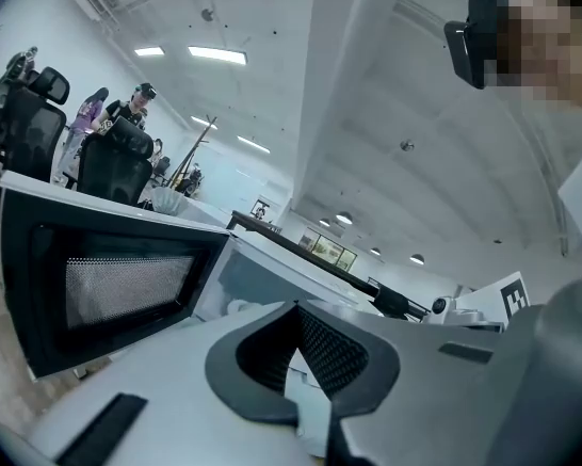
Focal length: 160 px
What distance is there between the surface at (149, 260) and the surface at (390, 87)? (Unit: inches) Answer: About 123.1 in, straight-line.
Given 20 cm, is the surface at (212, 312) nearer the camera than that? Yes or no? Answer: no
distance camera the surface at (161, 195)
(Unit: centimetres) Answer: 117.2 cm.
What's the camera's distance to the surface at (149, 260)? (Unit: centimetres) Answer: Close to 18.6 cm.
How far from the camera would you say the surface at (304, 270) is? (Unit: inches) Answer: Somewhere near 16.1 in.
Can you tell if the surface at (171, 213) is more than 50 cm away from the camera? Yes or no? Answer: yes
